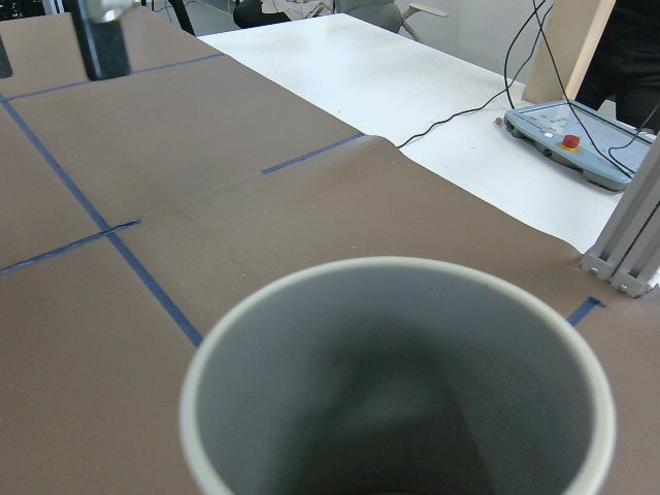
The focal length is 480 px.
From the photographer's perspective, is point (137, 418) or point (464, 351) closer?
point (464, 351)

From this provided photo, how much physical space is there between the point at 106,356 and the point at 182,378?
0.070 metres

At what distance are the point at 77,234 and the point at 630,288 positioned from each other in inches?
23.34

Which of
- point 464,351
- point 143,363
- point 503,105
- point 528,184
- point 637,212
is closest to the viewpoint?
point 464,351

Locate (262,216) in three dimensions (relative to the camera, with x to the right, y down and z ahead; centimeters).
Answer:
(-8.3, -3.6, 57.2)

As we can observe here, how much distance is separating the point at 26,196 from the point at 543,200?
776 mm

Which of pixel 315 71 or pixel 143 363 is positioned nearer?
pixel 143 363

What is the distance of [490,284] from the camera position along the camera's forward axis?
119 mm

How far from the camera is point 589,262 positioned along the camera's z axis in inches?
20.42

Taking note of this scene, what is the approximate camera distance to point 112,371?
395mm

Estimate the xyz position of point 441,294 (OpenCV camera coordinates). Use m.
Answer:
(0.030, 0.013, 0.128)

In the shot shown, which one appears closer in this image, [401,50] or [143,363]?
[143,363]

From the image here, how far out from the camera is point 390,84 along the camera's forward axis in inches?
46.25

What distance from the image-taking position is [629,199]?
0.460 metres

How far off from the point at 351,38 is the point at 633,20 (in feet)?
2.430

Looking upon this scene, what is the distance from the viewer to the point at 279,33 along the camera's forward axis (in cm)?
141.3

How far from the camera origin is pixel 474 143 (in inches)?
38.17

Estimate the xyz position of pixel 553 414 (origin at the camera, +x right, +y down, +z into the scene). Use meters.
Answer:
(0.051, 0.039, 0.111)

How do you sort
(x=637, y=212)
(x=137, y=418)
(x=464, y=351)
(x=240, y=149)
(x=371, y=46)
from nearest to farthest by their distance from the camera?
(x=464, y=351) → (x=137, y=418) → (x=637, y=212) → (x=240, y=149) → (x=371, y=46)

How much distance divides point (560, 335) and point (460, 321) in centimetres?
2.7

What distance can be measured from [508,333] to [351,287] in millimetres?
43

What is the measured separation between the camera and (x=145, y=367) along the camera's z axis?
40.1cm

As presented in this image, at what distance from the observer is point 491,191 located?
0.838m
